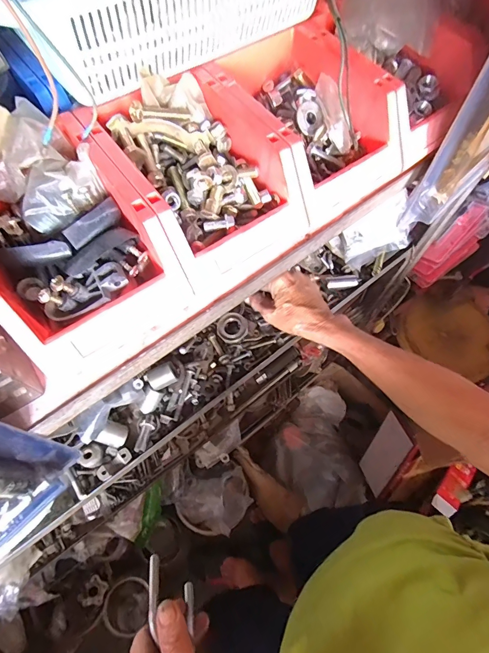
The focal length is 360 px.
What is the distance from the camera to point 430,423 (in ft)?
1.226

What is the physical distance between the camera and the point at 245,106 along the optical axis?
0.268m

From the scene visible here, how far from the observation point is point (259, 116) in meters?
0.264

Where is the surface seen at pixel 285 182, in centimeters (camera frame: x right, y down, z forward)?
(3.0, -10.4, 26.3)

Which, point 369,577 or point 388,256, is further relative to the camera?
point 388,256

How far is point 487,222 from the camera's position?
803mm

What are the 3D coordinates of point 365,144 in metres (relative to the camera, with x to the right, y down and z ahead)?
(0.106, -0.159, 0.317)

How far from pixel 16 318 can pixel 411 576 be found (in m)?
0.401

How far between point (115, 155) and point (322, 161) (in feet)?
0.565

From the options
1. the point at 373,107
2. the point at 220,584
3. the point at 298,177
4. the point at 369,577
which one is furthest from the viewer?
the point at 220,584

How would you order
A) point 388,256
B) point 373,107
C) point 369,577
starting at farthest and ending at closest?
point 388,256, point 369,577, point 373,107

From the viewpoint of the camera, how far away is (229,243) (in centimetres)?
25.6

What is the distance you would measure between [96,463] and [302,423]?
2.461 ft

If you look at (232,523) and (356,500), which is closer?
(232,523)

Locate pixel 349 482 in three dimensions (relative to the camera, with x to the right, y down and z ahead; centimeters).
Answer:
(30.9, 45.8, 107.1)

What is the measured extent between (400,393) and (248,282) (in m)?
0.217

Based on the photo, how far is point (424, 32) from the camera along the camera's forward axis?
31.9 cm

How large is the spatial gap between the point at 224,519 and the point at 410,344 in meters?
0.659

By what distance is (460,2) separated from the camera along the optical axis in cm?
34.4

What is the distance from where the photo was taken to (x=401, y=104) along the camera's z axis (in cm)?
29.0

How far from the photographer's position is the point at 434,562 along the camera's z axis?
0.352m

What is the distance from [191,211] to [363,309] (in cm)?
67.1

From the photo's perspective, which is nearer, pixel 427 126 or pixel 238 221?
pixel 238 221
